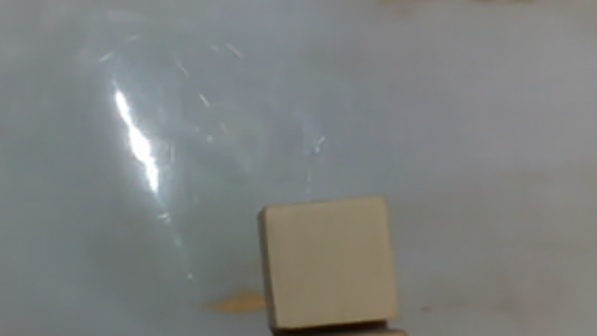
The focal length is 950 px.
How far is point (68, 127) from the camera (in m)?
0.26
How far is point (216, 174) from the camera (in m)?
0.26
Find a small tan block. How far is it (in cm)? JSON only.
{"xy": [330, 277], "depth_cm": 22.7}
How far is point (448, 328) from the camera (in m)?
0.25
